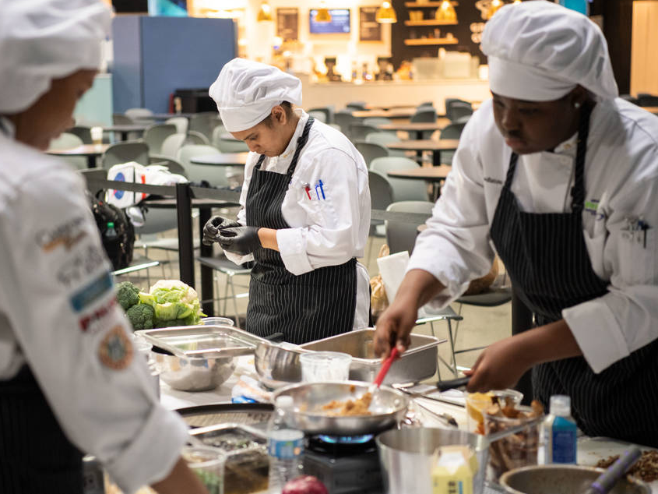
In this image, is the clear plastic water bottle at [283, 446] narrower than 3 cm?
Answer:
No.
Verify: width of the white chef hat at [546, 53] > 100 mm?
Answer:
Yes.
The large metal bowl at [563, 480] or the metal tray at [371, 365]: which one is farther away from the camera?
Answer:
The metal tray.
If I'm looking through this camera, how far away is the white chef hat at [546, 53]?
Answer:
~279.3 cm.
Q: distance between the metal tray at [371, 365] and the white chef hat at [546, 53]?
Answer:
~85.3 cm.
